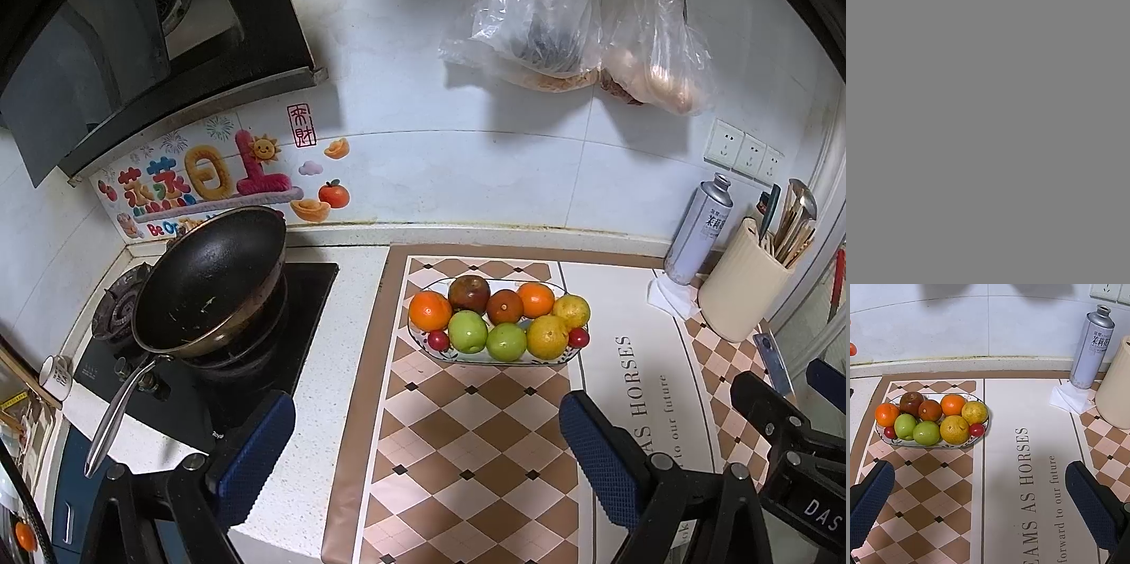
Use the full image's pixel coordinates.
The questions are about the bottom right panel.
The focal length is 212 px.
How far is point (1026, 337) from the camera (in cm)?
56.6
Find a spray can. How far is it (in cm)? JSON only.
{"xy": [1090, 348], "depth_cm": 48.1}
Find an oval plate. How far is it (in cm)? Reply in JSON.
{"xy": [905, 443], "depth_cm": 46.4}
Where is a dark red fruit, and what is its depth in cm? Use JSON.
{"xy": [911, 403], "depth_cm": 48.1}
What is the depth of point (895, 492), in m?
0.397
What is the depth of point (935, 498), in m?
0.391
